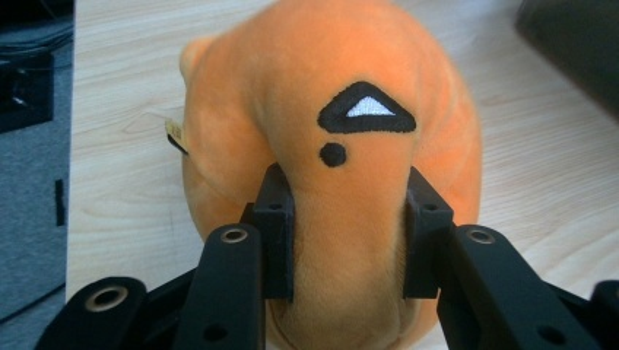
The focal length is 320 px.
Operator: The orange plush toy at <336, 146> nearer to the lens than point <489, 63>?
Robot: Yep.
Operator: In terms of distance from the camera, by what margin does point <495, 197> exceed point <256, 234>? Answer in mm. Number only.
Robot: 114
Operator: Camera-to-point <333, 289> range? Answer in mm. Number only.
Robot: 79
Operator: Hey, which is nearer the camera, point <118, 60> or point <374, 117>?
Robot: point <374, 117>
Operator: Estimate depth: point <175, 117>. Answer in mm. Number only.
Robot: 216
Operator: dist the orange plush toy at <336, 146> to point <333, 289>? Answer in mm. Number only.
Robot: 36
